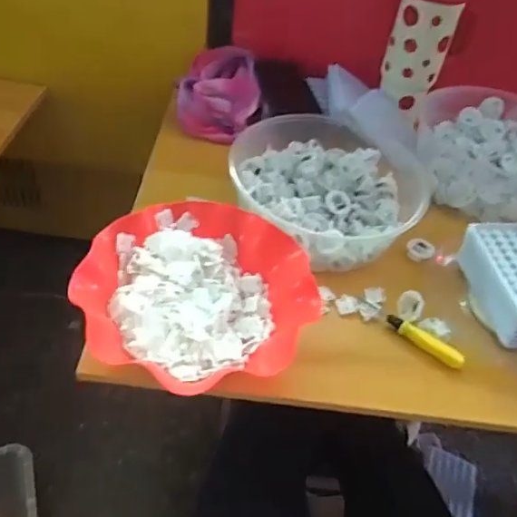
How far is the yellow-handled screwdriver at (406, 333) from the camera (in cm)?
54.0
